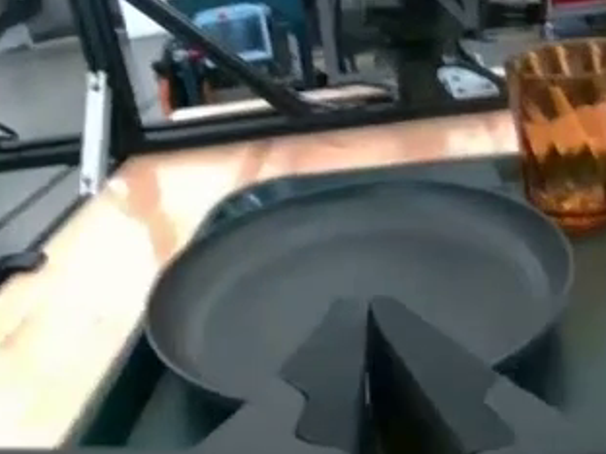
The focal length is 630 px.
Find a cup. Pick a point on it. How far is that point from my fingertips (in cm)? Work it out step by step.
Where the fingertips would meet: pixel (361, 318), depth: about 10.9 cm
Cup: pixel (579, 76), depth: about 38.4 cm
Forward = object depth - fingertip depth = 38.4 - 10.9 = 27.5 cm
Right of the fingertips: about 16.1 cm
Down from the fingertips: about -10.2 cm
Distance = sqrt(forward^2 + right^2 + down^2) = sqrt(27.5^2 + 16.1^2 + (-10.2)^2) = 33.5 cm
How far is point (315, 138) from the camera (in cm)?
68.5
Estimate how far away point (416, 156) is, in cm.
58.9
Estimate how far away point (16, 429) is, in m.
0.335
